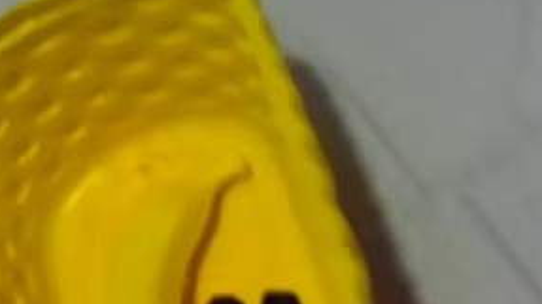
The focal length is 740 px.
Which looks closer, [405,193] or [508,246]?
[508,246]

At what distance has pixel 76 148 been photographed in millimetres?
359

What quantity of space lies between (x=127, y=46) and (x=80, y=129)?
0.06 m

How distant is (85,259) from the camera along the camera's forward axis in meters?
0.35

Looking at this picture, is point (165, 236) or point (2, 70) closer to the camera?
point (2, 70)

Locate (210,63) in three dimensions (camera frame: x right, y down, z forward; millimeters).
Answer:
(-27, -40, 329)

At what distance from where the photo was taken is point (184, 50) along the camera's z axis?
1.071 feet

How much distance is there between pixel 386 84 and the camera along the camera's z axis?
0.34 meters

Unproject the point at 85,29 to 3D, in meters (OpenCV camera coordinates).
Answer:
(-0.081, -0.054, 0.311)

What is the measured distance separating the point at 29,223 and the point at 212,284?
103 mm

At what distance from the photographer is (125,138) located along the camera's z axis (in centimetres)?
36.7

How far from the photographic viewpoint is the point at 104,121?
14.07 inches

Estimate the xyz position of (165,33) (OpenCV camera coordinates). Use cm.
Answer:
(-4.6, -5.2, 31.8)

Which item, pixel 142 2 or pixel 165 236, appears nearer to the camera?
pixel 142 2

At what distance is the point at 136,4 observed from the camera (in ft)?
1.00

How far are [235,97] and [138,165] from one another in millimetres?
65

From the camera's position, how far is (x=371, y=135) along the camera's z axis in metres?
0.34

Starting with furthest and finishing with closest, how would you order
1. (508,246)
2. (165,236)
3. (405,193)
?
(165,236) > (405,193) > (508,246)

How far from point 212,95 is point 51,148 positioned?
0.09m

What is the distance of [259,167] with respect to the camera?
0.34 metres

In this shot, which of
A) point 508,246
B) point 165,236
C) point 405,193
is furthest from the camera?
point 165,236

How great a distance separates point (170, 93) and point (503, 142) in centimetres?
15.6

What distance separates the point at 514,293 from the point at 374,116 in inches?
4.22
